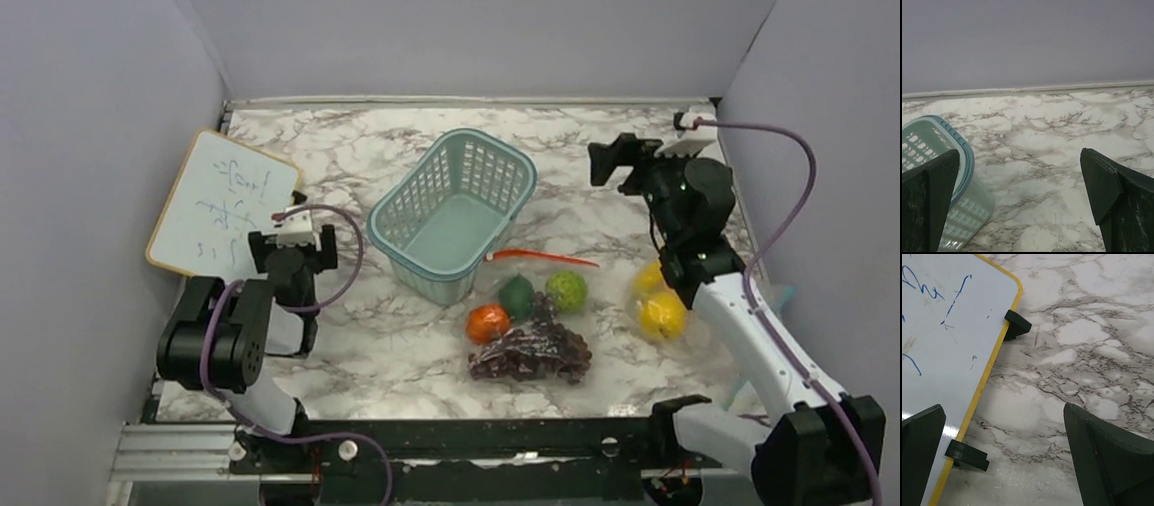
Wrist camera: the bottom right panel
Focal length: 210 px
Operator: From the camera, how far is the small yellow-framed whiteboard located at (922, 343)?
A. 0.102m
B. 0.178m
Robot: B
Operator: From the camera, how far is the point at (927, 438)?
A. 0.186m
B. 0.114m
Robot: B
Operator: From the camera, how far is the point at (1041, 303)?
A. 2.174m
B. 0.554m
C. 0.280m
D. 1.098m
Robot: C
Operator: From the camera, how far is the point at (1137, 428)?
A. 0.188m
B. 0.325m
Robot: A
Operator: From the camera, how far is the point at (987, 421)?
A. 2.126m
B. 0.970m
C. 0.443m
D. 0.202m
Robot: D
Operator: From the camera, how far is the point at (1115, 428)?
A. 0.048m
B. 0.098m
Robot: B
